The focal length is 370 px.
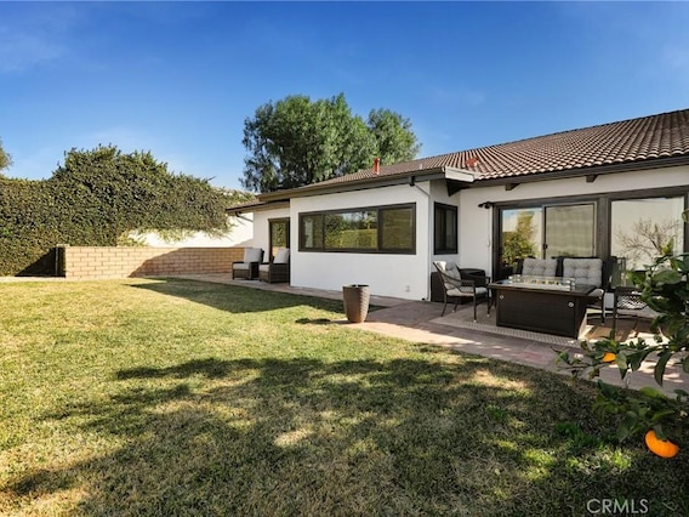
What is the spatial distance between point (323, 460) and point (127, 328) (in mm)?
4930

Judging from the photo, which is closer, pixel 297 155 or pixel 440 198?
pixel 440 198

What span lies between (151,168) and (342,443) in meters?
17.8

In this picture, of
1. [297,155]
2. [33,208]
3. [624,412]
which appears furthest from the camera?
[297,155]

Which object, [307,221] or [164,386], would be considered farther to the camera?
[307,221]

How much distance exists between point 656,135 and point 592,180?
2.80 meters

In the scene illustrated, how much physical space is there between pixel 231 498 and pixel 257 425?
838mm

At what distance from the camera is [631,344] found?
1718 millimetres

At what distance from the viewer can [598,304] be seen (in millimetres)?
7332

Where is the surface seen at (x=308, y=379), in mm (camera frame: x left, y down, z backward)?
(384, 1290, -3962)

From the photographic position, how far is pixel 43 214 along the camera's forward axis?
14.4 m

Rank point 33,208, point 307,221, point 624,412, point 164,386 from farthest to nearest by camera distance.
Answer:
point 33,208
point 307,221
point 164,386
point 624,412

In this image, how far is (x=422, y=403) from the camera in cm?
338

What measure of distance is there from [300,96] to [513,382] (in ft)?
90.3

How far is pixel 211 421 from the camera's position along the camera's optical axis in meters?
3.01

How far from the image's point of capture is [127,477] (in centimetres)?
230

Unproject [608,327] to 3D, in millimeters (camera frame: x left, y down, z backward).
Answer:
(-4605, 1194, -6516)

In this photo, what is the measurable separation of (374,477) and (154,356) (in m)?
3.51

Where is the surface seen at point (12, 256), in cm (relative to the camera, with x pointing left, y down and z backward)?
(1255, -8, -1389)

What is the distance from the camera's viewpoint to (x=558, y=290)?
18.8 feet

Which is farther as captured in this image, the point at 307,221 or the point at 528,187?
the point at 307,221

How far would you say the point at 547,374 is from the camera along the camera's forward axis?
412cm

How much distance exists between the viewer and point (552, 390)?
3.68 m
